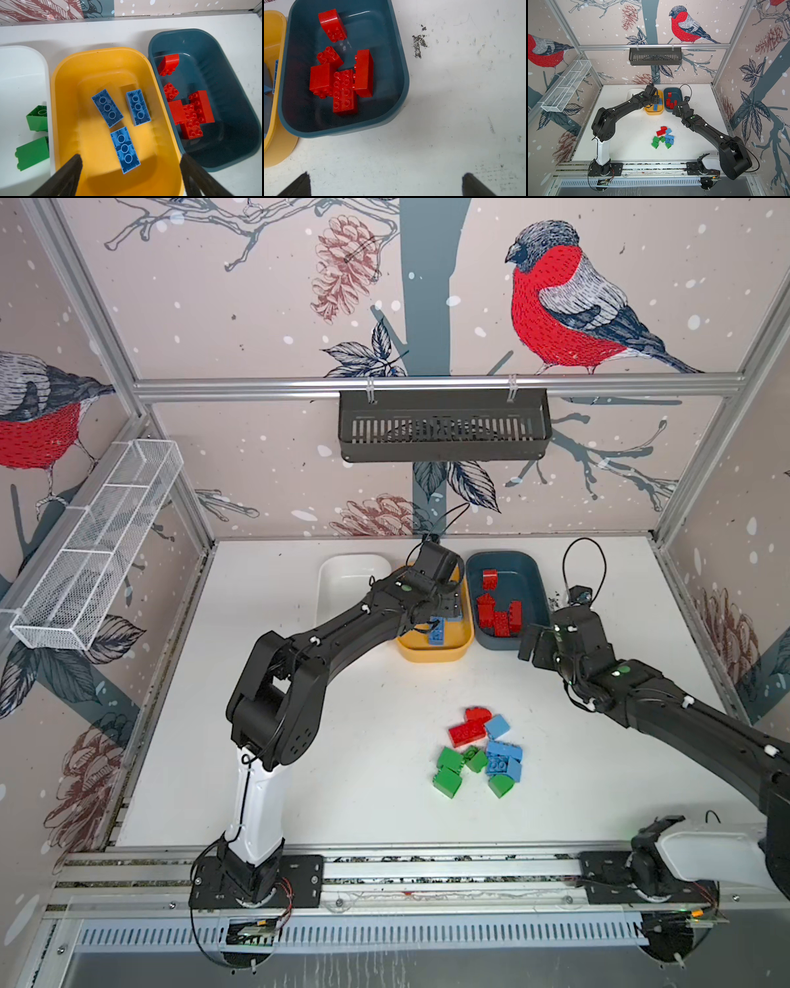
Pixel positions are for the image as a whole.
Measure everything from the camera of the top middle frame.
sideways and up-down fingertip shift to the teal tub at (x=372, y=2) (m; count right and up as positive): (-0.023, 0.101)
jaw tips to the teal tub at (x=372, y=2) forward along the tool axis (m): 0.267
